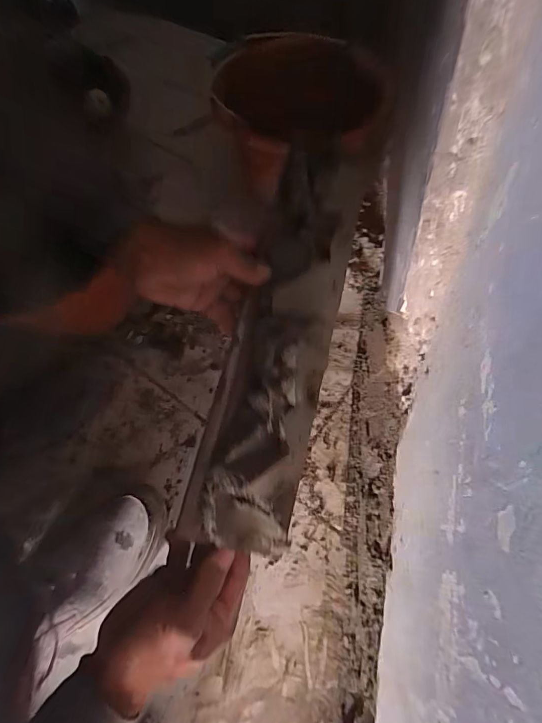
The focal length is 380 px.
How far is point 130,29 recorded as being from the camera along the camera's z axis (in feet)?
3.04

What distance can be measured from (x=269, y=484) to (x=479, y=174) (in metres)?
0.31

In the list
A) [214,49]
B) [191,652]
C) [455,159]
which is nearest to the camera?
[191,652]

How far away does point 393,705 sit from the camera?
30.8 cm

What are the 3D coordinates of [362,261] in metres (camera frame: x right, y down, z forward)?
(0.153, -0.174, 0.630)

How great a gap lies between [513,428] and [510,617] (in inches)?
3.42

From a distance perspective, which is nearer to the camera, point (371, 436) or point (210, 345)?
point (371, 436)

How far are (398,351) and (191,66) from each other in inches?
31.20

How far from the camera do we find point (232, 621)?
0.994 ft

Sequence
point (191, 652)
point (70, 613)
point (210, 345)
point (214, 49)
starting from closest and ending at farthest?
point (191, 652) → point (70, 613) → point (210, 345) → point (214, 49)

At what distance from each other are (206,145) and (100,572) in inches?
30.18

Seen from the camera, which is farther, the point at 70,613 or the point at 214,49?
the point at 214,49

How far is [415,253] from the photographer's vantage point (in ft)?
1.16

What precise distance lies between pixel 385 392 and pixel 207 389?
0.26 meters

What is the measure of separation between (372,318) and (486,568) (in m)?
0.43

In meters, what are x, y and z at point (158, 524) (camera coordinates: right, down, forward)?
(-0.140, 0.196, 0.473)

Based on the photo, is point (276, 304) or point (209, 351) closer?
point (276, 304)

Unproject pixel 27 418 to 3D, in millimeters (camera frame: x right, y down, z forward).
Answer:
(-324, 72, 489)

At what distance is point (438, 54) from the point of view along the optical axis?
536mm

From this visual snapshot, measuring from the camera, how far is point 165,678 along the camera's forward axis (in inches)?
10.52

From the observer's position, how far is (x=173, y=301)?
0.32 meters

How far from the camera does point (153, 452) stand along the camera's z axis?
0.54 m

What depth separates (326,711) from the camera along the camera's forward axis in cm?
44.2
